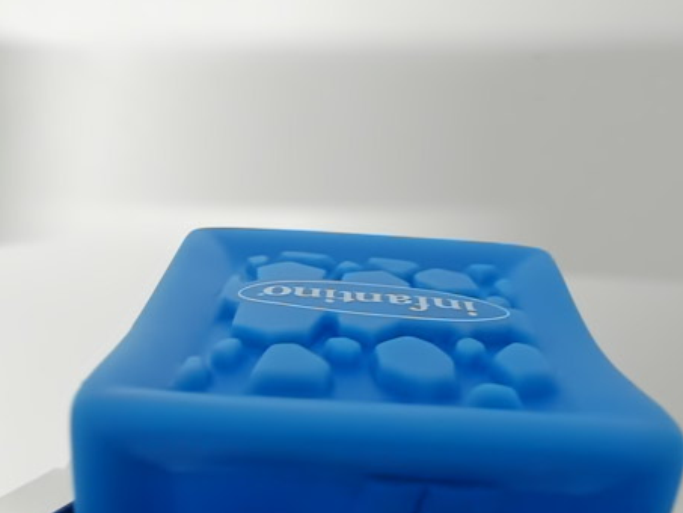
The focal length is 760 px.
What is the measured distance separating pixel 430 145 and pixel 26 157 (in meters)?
0.113

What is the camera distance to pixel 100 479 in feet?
0.239

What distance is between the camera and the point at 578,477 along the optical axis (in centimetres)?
7.4

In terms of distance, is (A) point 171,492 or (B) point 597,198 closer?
(A) point 171,492

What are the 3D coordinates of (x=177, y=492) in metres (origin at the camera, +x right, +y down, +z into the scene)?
(-0.015, 0.022, 0.073)

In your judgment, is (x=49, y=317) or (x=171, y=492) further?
(x=49, y=317)

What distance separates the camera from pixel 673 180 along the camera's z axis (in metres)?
0.211

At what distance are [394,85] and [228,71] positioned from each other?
0.148ft

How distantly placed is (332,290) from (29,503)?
0.041 meters

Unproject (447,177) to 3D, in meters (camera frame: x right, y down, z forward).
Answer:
(0.030, -0.022, 0.214)

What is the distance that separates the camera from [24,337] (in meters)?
0.235

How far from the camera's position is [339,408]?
7.2 centimetres

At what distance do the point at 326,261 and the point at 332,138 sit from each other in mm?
113

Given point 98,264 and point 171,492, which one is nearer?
point 171,492

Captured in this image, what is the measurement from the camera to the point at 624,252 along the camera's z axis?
0.717 feet

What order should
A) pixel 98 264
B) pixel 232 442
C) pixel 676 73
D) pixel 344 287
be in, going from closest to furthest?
pixel 232 442 → pixel 344 287 → pixel 676 73 → pixel 98 264

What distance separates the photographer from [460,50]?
0.663ft

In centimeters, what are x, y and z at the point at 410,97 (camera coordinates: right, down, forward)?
(1.9, -4.4, 20.7)

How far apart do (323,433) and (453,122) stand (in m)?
0.151

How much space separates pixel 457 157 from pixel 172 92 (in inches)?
3.17

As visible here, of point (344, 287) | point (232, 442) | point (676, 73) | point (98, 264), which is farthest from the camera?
point (98, 264)

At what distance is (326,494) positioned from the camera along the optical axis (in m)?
0.072

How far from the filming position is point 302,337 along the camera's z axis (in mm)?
82
